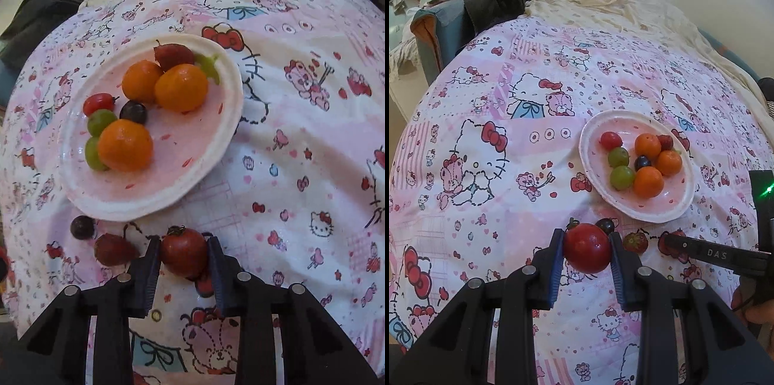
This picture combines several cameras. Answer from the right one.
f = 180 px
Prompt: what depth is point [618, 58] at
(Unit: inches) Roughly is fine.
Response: 16in

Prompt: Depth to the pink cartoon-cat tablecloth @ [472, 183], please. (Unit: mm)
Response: 201mm

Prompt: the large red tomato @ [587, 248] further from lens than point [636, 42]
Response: no

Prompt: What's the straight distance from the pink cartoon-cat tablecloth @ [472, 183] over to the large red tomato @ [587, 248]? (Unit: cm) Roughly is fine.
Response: 18cm

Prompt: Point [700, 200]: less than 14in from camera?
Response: yes

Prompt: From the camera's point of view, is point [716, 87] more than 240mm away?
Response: yes

